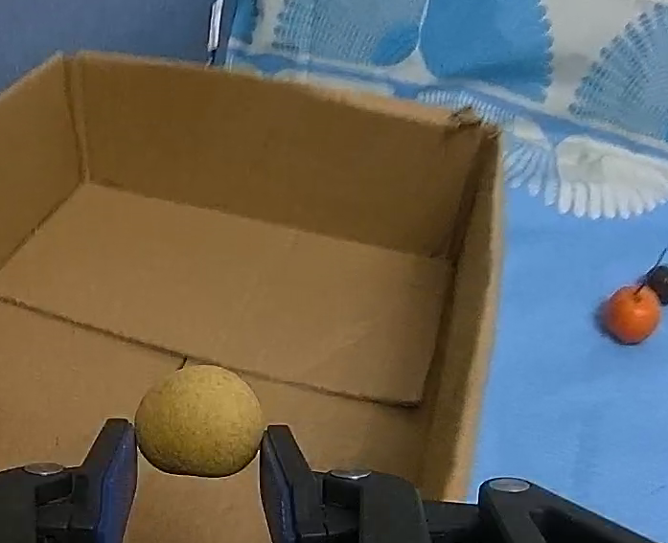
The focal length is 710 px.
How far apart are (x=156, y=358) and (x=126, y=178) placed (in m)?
0.162

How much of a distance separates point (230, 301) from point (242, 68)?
374mm

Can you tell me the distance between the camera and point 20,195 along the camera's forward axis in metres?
0.415

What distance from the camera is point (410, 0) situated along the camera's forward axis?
64.9 centimetres

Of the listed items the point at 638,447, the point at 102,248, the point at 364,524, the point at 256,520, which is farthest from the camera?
the point at 102,248

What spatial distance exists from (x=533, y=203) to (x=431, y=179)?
0.176 m

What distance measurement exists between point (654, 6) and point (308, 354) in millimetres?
470

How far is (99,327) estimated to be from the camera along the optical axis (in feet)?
1.269

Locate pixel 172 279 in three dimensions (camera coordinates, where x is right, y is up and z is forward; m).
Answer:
(-0.097, -0.005, 0.425)

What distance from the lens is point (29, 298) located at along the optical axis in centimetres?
39.4

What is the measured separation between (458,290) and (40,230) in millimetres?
268

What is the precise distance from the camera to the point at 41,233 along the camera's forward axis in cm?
44.1

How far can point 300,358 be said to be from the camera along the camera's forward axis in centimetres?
38.5

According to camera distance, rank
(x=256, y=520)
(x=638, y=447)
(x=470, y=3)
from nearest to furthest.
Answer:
(x=256, y=520) < (x=638, y=447) < (x=470, y=3)

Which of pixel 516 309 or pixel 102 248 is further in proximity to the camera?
pixel 516 309

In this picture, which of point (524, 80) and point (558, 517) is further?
point (524, 80)

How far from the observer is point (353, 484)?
10.0 cm

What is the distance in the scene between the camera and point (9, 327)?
378mm

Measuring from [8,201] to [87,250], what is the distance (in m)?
0.060

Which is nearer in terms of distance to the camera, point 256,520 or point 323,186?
point 256,520

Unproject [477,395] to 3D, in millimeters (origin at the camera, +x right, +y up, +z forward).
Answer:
(49, -41, 238)

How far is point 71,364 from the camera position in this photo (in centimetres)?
36.6

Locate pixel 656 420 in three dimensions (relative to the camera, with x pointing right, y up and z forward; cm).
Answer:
(20.1, -8.9, 40.3)
